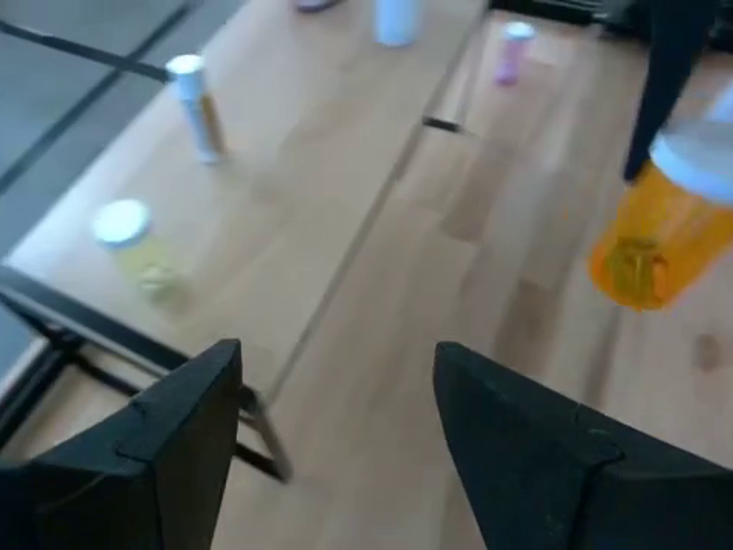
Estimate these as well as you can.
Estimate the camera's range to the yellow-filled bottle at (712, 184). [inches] 6.5 in
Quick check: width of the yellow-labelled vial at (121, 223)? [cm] 2.4 cm
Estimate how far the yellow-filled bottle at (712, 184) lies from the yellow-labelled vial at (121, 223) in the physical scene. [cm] 23.8 cm
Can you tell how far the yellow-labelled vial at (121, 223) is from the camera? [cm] 24.0 cm
